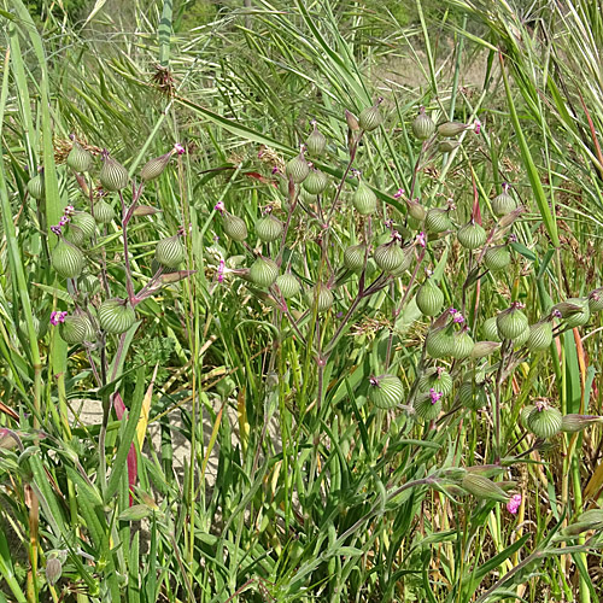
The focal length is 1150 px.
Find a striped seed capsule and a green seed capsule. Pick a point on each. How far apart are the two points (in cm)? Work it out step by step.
Striped seed capsule: pixel (116, 316), depth ≈ 47.1 cm
Green seed capsule: pixel (429, 298), depth ≈ 51.0 cm
Gap in the image plane ≈ 13.3 cm
Depth gap = 51.0 − 47.1 = 3.9 cm
Distance = √(gap in the image plane² + depth gap²) = √(13.3² + 3.9²) = 13.9 cm
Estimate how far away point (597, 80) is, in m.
0.623
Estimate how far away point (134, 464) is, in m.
0.530
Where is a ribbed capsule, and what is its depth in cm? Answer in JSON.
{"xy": [66, 259], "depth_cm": 47.0}
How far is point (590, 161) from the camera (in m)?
0.657
